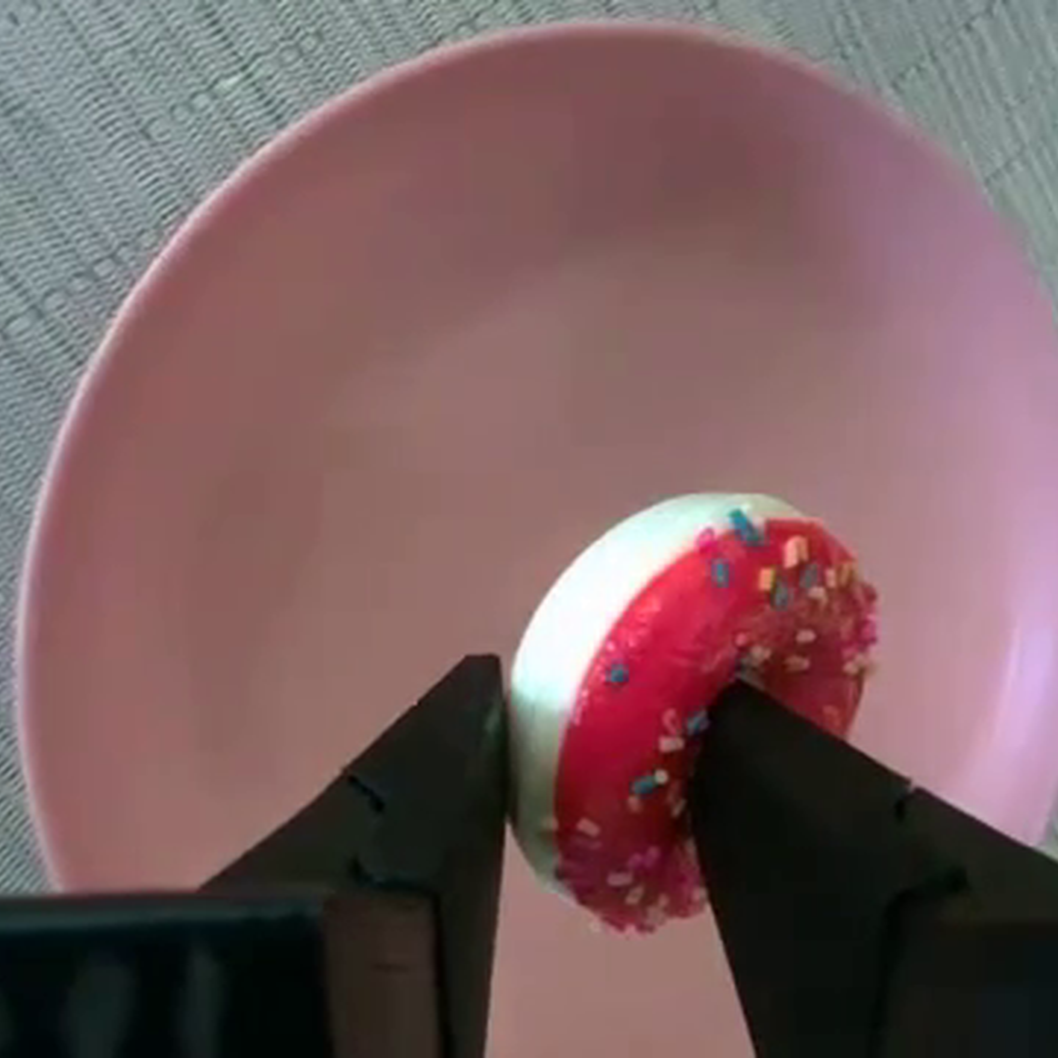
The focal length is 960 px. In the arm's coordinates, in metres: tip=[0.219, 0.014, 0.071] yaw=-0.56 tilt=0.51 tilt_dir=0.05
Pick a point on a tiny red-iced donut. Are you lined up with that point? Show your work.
Tiny red-iced donut: at (636, 683)
Where the gripper would land: (411, 618)
Error right in the image ≈ -0.008 m, after correcting for the viewing angle (in raw pixels, the point is right of the landing spot)
Error up in the image ≈ 0.007 m, after correcting for the viewing angle (in raw pixels, the point is below the landing spot)
Image right, in the arm's axes = (cos(yaw), sin(yaw)) = (cos(-0.56), sin(-0.56)) = (0.847, -0.531)
Image up, in the arm's axes = (-sin(yaw), cos(yaw)) = (0.531, 0.847)
Move = error right · image right + error up · image up = -0.008 · (0.847, -0.531) + 0.007 · (0.531, 0.847) = (-0.003, 0.010) m
Goal = tip + move = (0.219, 0.014) + (-0.003, 0.010) = (0.216, 0.024) m
Distance to move = √((-0.003)² + 0.010²) = 0.010 m
Lined up (within 0.02 m)? 0.010 < 0.02, so yes
